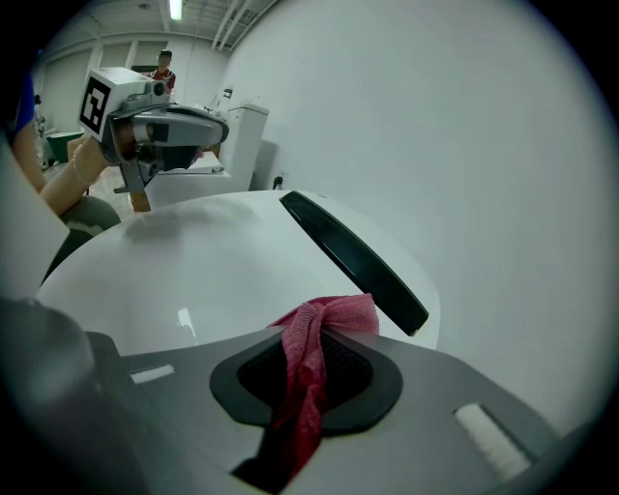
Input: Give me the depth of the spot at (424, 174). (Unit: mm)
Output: 257 mm.
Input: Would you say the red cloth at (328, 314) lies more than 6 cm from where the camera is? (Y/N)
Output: Y.
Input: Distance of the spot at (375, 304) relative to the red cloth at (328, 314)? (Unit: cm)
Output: 8.5 cm.
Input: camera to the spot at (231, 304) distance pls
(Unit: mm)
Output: 120 mm.
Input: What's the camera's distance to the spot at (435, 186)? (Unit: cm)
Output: 24.5 cm.
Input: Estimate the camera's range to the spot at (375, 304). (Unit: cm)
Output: 15.4 cm.
